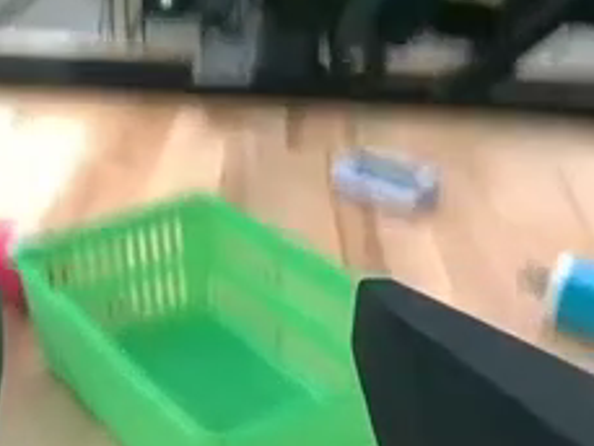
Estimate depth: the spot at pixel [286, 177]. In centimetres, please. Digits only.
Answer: 58.4
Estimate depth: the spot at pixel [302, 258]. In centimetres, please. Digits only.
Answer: 37.0
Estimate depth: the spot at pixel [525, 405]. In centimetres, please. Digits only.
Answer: 7.8
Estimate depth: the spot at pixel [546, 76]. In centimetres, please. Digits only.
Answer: 76.1
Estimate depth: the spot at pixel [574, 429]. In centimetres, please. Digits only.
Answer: 7.5
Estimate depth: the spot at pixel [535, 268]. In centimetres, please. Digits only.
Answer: 49.8
